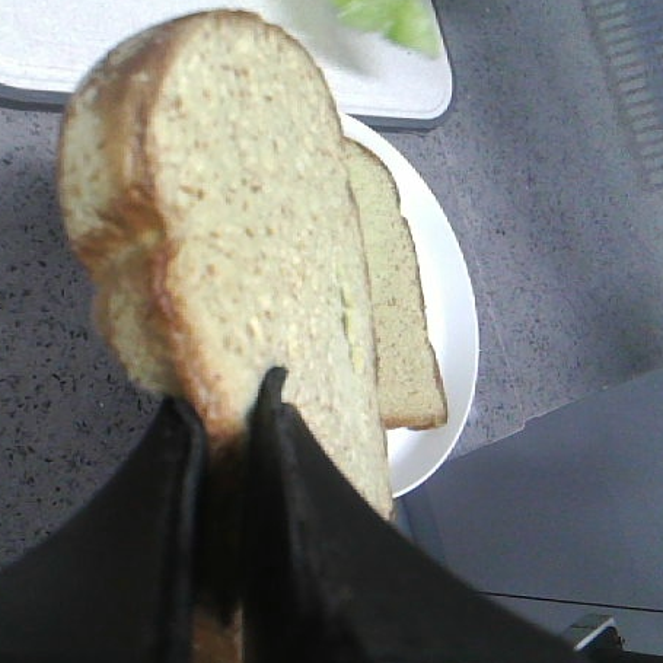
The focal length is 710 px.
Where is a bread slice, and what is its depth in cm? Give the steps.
Location: (411, 391)
Edge pixels: (379, 159), (416, 428)
Size in pixels = sqrt((416 - 379)^2 + (428 - 159)^2) = 272 px
Physical size: about 13.0 cm
Distance = focal length * physical size / size in pixels = 710 * 13.0 / 272 = 33.9 cm
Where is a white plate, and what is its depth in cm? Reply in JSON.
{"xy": [417, 453], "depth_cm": 33.2}
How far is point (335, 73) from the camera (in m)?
0.38
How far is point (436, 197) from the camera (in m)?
0.41
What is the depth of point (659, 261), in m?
0.55
